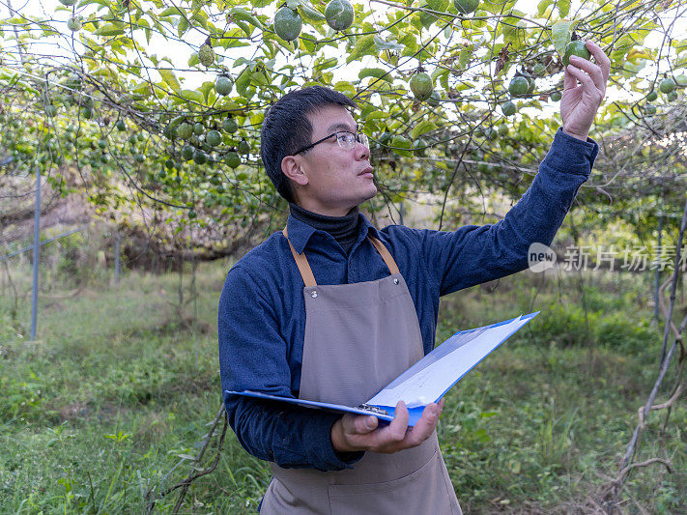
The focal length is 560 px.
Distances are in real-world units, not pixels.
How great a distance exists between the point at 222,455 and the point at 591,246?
653 centimetres

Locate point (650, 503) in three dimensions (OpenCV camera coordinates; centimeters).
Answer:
(144, 116, 260)

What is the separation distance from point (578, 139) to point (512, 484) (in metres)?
2.29

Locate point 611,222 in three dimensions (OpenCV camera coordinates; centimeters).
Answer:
(324, -42, 670)

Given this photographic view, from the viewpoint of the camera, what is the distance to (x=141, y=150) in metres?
2.90

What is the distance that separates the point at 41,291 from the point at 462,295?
5.84 meters

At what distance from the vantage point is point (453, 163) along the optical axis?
308cm

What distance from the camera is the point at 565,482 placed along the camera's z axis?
291 cm

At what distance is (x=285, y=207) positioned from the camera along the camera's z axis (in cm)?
305

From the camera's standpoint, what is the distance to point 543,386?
4.35m

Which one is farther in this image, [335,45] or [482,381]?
[482,381]

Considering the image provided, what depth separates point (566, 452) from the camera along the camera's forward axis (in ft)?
10.6

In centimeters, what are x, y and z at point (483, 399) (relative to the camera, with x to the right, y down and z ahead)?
(99, 100, 392)

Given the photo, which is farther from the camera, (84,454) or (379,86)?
(84,454)

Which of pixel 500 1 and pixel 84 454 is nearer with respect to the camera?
pixel 500 1

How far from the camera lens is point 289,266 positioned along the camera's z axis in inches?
47.7

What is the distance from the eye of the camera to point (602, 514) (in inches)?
94.3

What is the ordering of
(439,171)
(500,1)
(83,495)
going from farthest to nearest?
(439,171)
(83,495)
(500,1)

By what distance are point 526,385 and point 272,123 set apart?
371cm

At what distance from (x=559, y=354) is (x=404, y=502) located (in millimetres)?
4511

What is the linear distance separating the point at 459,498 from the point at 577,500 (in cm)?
57

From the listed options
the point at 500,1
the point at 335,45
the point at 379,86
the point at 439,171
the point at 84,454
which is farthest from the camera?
the point at 439,171

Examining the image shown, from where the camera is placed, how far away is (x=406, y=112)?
2136 millimetres
